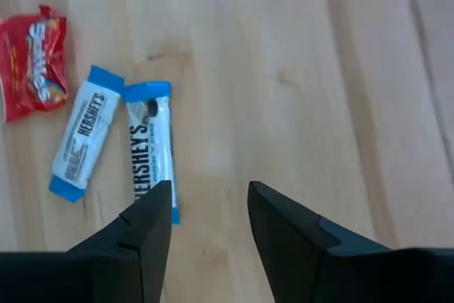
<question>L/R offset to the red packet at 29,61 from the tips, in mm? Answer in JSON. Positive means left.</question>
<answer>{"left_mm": 129}</answer>
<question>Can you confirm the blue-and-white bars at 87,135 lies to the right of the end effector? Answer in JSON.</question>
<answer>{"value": false}</answer>
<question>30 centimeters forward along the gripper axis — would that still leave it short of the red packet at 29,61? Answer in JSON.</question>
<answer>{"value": false}</answer>
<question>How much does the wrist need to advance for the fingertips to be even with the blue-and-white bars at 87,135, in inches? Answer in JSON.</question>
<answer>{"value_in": 3.3}</answer>
